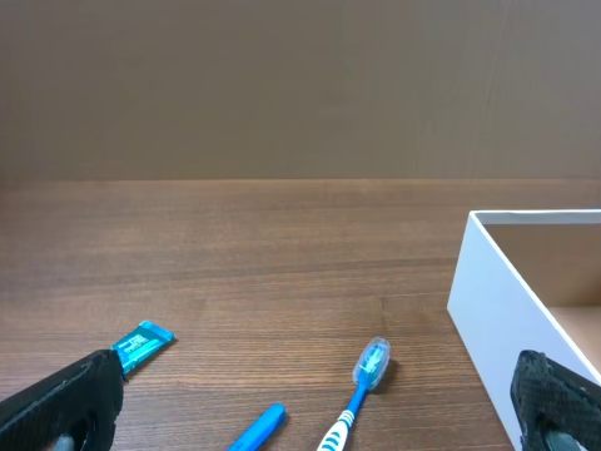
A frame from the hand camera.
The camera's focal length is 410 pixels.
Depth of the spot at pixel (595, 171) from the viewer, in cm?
62.0 centimetres
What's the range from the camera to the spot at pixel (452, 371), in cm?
30.4 centimetres
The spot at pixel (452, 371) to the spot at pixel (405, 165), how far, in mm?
372 millimetres
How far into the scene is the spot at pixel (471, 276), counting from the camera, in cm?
30.8 centimetres
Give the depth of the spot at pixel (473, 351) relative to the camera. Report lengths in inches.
12.1 inches
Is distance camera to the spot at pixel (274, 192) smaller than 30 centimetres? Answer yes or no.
no
